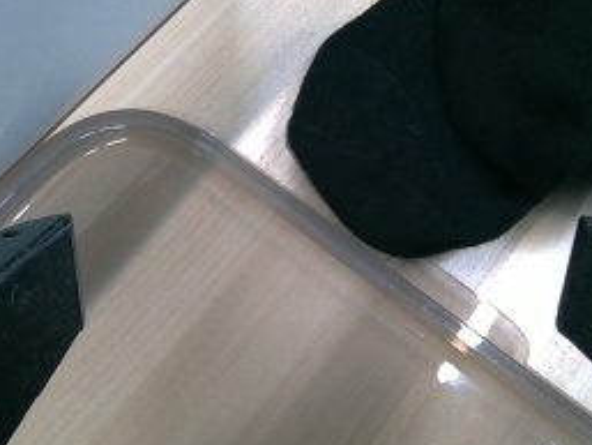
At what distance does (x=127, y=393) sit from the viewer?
0.126 m

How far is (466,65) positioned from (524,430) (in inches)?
4.36

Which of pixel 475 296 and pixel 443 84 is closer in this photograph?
pixel 475 296

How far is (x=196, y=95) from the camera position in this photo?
154mm

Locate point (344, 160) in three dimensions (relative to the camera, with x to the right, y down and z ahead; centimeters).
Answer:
(1.4, -1.8, 15.0)

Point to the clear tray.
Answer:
[282,347]

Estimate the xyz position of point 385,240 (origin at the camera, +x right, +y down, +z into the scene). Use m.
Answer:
(0.026, 0.005, 0.144)

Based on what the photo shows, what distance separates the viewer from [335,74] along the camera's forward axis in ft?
0.523

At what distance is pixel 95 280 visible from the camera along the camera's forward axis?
0.438 ft

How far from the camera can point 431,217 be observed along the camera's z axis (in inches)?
5.79

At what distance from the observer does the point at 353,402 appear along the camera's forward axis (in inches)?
5.12

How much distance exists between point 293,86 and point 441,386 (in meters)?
0.098

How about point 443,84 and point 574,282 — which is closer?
point 574,282

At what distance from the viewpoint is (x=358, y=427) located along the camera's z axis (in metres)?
0.128

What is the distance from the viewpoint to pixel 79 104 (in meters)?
0.147

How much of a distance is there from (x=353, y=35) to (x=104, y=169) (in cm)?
8.9

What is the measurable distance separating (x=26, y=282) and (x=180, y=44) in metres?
0.107

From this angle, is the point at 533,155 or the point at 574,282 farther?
the point at 533,155
